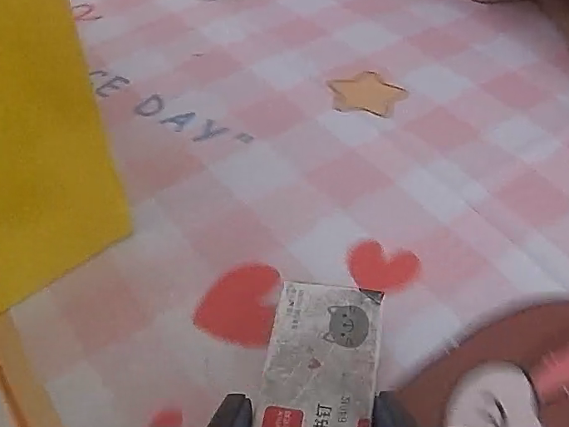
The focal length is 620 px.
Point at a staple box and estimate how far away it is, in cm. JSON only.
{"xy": [322, 380], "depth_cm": 14.5}
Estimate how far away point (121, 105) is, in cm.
27.9
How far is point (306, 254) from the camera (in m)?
0.22
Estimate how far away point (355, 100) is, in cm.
27.6
